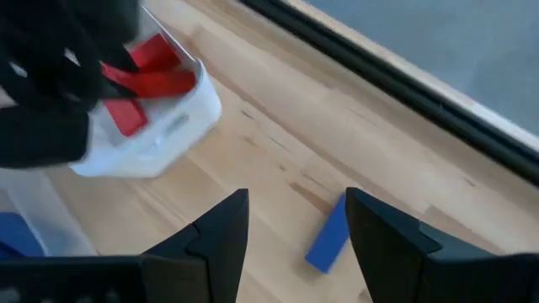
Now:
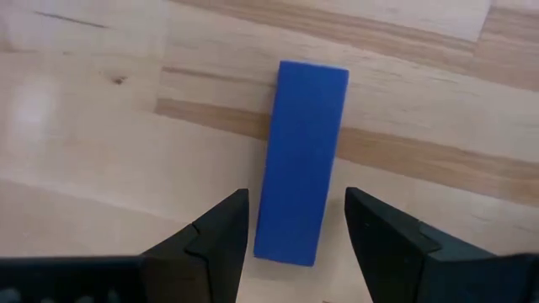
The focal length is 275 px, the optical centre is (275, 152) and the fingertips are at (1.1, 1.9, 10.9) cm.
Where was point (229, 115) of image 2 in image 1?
[317, 200]
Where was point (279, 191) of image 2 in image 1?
[326, 235]
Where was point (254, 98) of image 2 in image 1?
[330, 198]
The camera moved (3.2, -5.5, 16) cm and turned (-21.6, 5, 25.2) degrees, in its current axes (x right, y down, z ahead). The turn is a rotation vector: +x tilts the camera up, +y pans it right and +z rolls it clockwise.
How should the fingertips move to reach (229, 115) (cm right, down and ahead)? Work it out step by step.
Match in image 1: (317, 200)
Lens distortion: small
With the camera's turn undone = (317, 200) rotated by (21.6, -5, -25.2) degrees = (287, 81)
Disparity in x = 287 − 229 = 58 px
Pixels from centre = 287 − 275 = 12 px
Depth = (focal length × move right − pixels from centre × move ahead) / disparity = (275 × 3.2 − 12 × 16) / 58 = (880 − 192) / 58 = 688 / 58 = 11.9 cm
Right of the camera = (x − centre x) × depth / focal length = (229 − 275) × 11.9 / 275 = -2.0 cm
Down from the camera = (y − centre y) × depth / focal length = (115 − 152) × 11.9 / 275 = -1.6 cm
From the fingertips = (right, down, depth) − fingertips = (-2.0, -1.6, 11.9) − (1.1, 1.9, 10.9) = (-3.1, -3.5, 1.0) cm
Would the fingertips close on that exact spot? no
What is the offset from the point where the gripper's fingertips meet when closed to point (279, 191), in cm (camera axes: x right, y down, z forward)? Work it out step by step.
Match in image 1: (326, 235)
Lens distortion: small
With the camera's turn undone = (326, 235) rotated by (21.6, -5, -25.2) degrees = (308, 109)
Disparity in y = 109 − 191 = -82 px
Pixels from centre = 109 − 152 = -43 px
Depth = (focal length × move down − pixels from centre × move ahead) / disparity = (275 × (-5.5) − (-43) × 16) / (-82) = (-1512.5 − (-688)) / (-82) = -824.5 / (-82) = 10.1 cm
Right of the camera = (x − centre x) × depth / focal length = (279 − 275) × 10.1 / 275 = 0.1 cm
Down from the camera = (y − centre y) × depth / focal length = (191 − 152) × 10.1 / 275 = 1.4 cm
From the fingertips = (right, down, depth) − fingertips = (0.1, 1.4, 10.1) − (1.1, 1.9, 10.9) = (-1.0, -0.5, -0.8) cm
Would the fingertips close on that exact spot? yes
